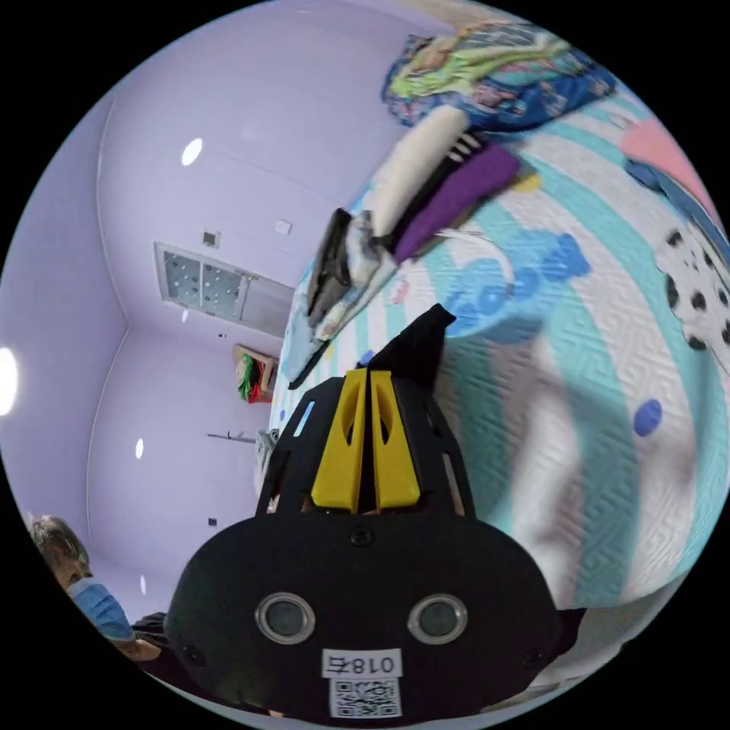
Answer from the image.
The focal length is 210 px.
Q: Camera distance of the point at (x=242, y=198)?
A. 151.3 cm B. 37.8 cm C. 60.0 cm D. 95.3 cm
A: D
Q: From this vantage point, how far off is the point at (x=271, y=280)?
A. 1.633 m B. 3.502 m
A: A
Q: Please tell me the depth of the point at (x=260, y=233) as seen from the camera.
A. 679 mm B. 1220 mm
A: B
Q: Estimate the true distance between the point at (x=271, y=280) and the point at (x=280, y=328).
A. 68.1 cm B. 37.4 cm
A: A
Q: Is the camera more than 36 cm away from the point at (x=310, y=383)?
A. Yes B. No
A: A
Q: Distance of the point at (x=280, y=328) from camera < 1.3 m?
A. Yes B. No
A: B
